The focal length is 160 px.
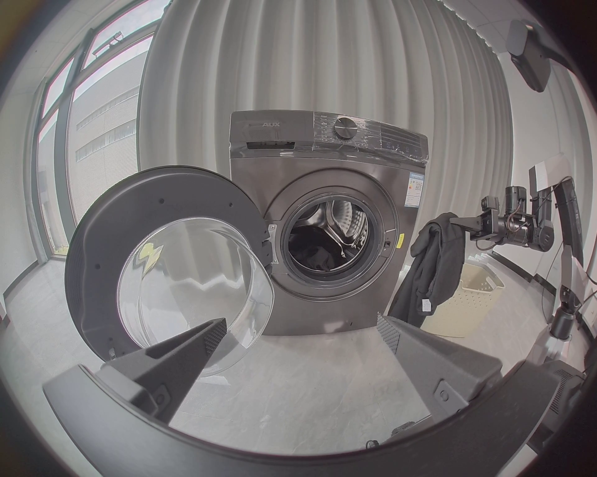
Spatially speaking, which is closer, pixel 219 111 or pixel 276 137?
pixel 276 137

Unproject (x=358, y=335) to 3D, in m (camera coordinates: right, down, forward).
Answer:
(0.280, 0.457, 0.663)

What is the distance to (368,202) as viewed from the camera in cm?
44.8

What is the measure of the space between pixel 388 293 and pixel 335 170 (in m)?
0.53

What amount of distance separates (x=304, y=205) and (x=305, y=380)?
62.0cm

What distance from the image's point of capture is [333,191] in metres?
0.43

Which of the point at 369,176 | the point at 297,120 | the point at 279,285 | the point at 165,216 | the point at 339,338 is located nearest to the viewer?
the point at 165,216

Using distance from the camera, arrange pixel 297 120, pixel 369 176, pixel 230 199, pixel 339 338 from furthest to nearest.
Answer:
pixel 339 338 → pixel 369 176 → pixel 297 120 → pixel 230 199

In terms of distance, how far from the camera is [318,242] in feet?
2.45

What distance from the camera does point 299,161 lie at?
0.38 metres

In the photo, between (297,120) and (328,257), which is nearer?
(297,120)

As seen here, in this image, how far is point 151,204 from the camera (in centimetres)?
17.1

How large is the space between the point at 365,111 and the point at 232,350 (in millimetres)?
1086

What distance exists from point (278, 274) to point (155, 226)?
0.39m

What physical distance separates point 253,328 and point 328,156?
1.411 feet

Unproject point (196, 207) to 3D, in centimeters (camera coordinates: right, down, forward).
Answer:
(-16.5, -5.0, 23.5)

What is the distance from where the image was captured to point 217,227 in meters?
0.28

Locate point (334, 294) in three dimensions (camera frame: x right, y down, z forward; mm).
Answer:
(135, 210, 576)

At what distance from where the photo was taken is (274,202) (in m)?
0.43

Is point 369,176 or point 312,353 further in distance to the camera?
point 312,353

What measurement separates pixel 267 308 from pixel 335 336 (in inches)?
20.41

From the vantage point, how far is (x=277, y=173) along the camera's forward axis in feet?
1.29

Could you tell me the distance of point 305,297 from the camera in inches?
22.28
